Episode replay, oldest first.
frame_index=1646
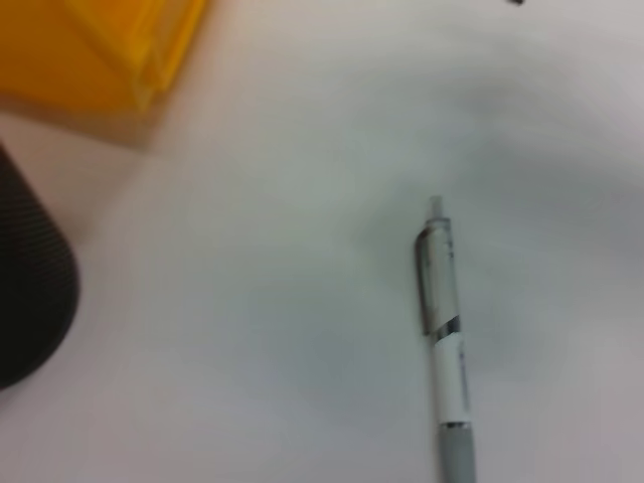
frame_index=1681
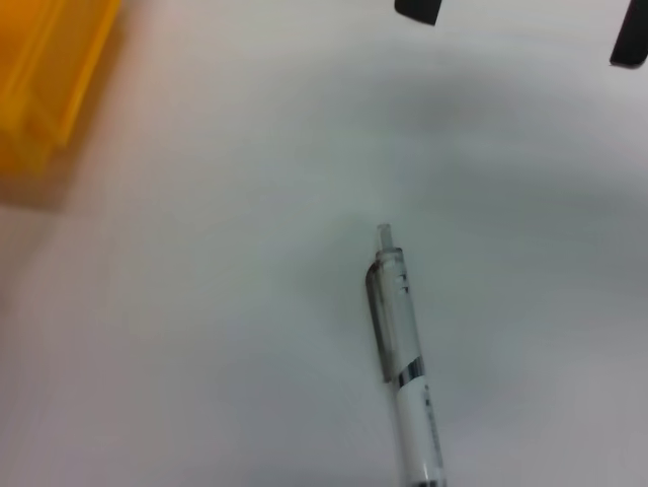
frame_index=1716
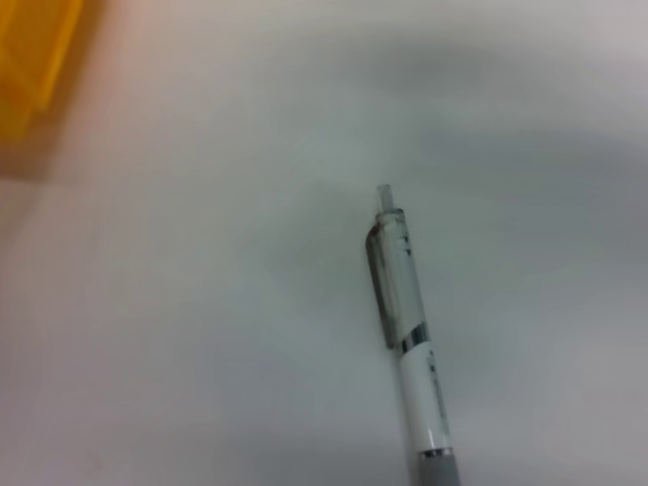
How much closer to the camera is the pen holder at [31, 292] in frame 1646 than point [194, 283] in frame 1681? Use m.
0.034 m
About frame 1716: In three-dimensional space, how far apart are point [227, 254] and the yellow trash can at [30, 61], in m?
0.092 m
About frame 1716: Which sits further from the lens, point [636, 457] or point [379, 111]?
point [379, 111]
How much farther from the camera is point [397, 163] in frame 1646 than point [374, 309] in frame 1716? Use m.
0.062 m
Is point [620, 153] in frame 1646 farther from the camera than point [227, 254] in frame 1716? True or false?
true
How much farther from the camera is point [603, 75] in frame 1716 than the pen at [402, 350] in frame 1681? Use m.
0.038 m
